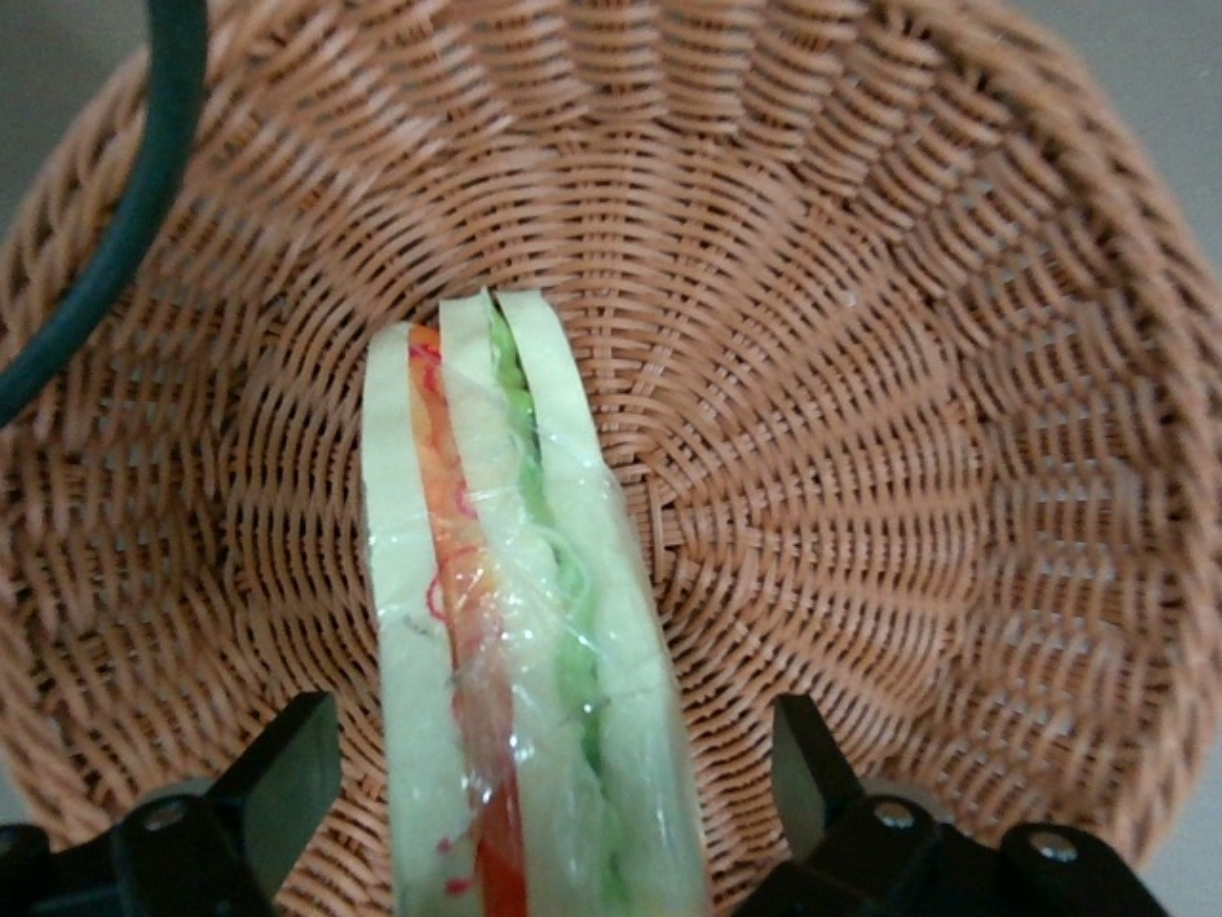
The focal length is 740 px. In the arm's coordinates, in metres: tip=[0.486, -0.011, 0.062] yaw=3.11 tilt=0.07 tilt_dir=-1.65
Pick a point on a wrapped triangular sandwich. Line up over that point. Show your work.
Wrapped triangular sandwich: at (518, 633)
Going straight down, the gripper lands at: (561, 705)
Gap right in the image ≈ -0.005 m
Gap up in the image ≈ 0.027 m
Image right, in the arm's axes = (cos(yaw), sin(yaw)) = (cos(3.11), sin(3.11)) = (-1.000, 0.032)
Image up, in the arm's axes = (-sin(yaw), cos(yaw)) = (-0.032, -1.000)
Move = gap right · image right + gap up · image up = -0.005 · (-1.000, 0.032) + 0.027 · (-0.032, -1.000) = (0.004, -0.027) m
Target = tip + move = (0.486, -0.011) + (0.004, -0.027) = (0.490, -0.038) m
Length of the move = √(0.004² + (-0.027)²) = 0.027 m
Lined up before the move (within 0.02 m)? 0.027 ≥ 0.02, so no
